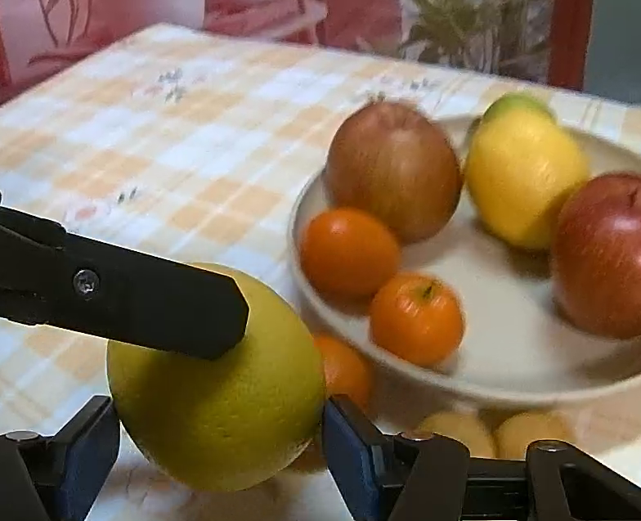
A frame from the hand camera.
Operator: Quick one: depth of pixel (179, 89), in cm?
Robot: From where the picture was taken, pixel (179, 89) is about 47.7 centimetres away.
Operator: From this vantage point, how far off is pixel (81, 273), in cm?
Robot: The distance between the lens and pixel (81, 273) is 10.6 centimetres.
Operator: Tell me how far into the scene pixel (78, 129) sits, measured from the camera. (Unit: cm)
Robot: From the viewpoint of this photo, pixel (78, 129) is 44.0 centimetres away.
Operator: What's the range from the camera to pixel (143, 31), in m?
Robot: From the lens, pixel (143, 31) is about 0.632 metres away.
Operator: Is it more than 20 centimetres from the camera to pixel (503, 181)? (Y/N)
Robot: Y
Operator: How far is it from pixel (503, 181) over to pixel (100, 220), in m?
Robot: As the crow flies, pixel (503, 181) to pixel (100, 220) is 0.223 metres.
